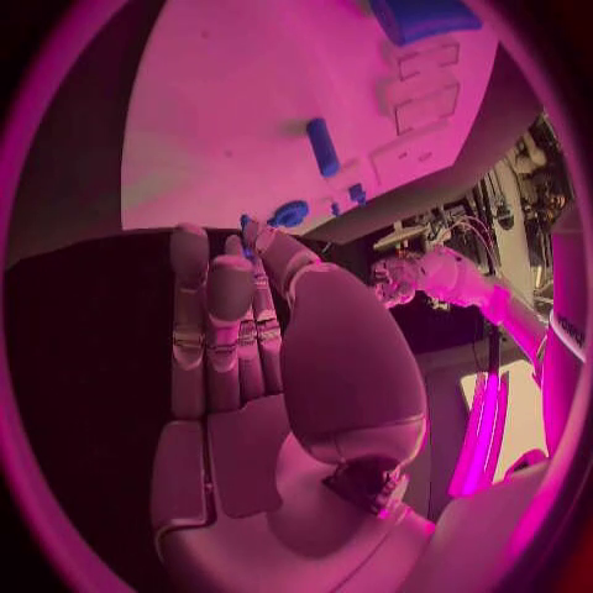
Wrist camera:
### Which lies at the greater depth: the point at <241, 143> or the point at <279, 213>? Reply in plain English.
The point at <279, 213> is the farther one.

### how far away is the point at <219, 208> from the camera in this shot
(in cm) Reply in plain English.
It's roughly 19 cm from the lens.

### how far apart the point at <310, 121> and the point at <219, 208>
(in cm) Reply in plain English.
About 14 cm, straight-line.

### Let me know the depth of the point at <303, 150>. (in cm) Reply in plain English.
About 14 cm.

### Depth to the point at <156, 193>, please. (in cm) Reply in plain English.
Roughly 11 cm from the viewpoint.

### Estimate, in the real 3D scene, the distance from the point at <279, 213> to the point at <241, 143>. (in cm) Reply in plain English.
roughly 14 cm

